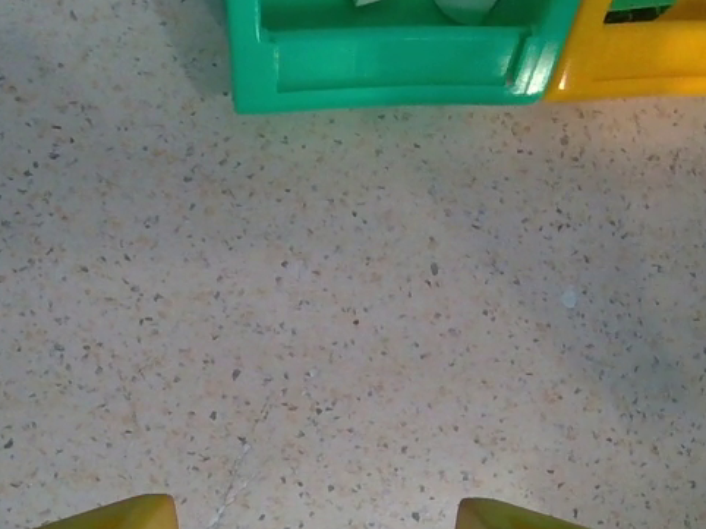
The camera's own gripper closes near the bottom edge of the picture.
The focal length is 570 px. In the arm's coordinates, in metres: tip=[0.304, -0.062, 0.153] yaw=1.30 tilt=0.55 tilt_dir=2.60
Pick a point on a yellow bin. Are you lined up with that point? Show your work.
Yellow bin: at (674, 71)
Spot straight below the gripper: (261, 423)
Gap right in the picture ≈ 0.155 m
Gap up in the picture ≈ 0.136 m
Picture right, in the arm's axes = (cos(yaw), sin(yaw)) = (cos(1.30), sin(1.30)) = (0.267, 0.964)
Picture up, in the arm's axes = (-sin(yaw), cos(yaw)) = (-0.964, 0.267)
Move = gap right × picture right + gap up × picture up = 0.155 × (0.267, 0.964) + 0.136 × (-0.964, 0.267) = (-0.090, 0.186) m
Goal = tip + move = (0.304, -0.062) + (-0.090, 0.186) = (0.214, 0.124) m
Distance to move = √((-0.090)² + 0.186²) = 0.207 m
Lined up (within 0.02 m)? 0.207 ≥ 0.02, so no
